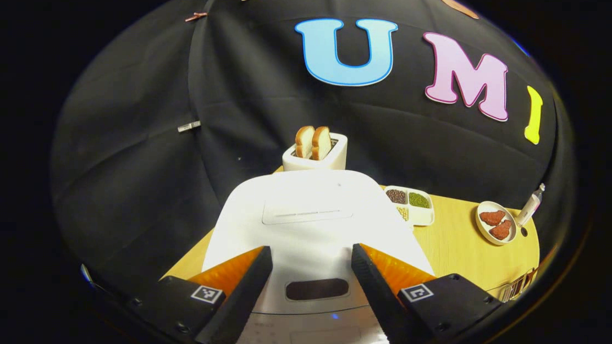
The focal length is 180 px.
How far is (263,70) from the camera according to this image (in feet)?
1.720

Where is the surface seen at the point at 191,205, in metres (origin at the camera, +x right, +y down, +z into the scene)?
(-0.566, 0.184, 0.722)

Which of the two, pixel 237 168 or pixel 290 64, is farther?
pixel 237 168

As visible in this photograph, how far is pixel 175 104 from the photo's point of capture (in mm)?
532

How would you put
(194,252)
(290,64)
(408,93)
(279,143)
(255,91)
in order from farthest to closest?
(279,143)
(255,91)
(290,64)
(408,93)
(194,252)

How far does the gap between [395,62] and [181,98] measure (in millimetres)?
815

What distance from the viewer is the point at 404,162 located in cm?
53.9

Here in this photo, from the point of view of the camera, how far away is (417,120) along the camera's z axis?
0.449 m

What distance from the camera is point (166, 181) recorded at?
1.928ft

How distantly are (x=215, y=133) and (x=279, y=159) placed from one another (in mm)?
325

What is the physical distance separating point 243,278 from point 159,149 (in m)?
0.736

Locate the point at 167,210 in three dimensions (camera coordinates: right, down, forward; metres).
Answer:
(-0.635, 0.194, 0.605)

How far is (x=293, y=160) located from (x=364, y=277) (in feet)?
1.135

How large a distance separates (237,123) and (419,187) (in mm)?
781

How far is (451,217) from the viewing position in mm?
395

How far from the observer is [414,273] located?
0.081 meters

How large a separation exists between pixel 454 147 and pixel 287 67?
2.132 feet

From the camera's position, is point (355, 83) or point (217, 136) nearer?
point (355, 83)

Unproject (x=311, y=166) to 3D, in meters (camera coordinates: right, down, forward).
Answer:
(0.013, -0.014, 0.412)

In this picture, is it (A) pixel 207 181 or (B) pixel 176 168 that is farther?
(A) pixel 207 181

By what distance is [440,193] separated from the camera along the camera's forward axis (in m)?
0.535

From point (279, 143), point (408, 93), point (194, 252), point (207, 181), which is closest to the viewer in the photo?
point (194, 252)

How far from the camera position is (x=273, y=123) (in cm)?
64.1
